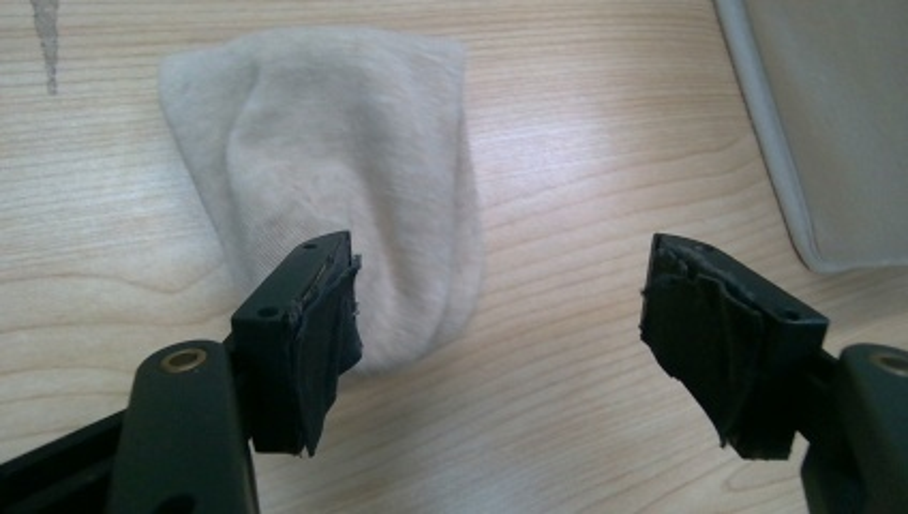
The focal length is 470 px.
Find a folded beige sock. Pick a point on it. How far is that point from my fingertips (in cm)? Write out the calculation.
Where the fingertips would meet: pixel (496, 283), depth ≈ 11.2 cm
Folded beige sock: pixel (343, 183), depth ≈ 14.5 cm
Forward = object depth − fingertip depth = 14.5 − 11.2 = 3.3 cm
Right of the fingertips ≈ -4.4 cm
Down from the fingertips ≈ -2.9 cm
Straight-line distance = √(forward² + right² + down²) = √(3.3² + (-4.4)² + (-2.9)²) = 6.2 cm
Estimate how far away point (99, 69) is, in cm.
13.8
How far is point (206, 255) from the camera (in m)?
0.140
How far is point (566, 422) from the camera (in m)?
0.162
